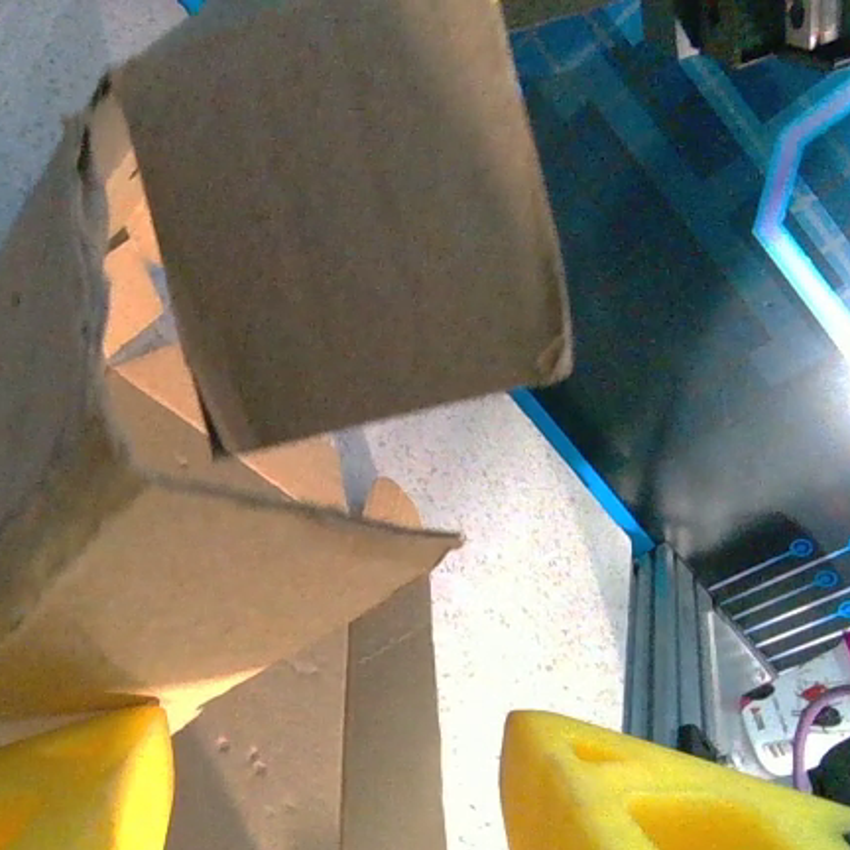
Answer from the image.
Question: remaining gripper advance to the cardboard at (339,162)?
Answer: 0.5 centimetres

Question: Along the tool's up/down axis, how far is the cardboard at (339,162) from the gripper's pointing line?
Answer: 6.6 centimetres up

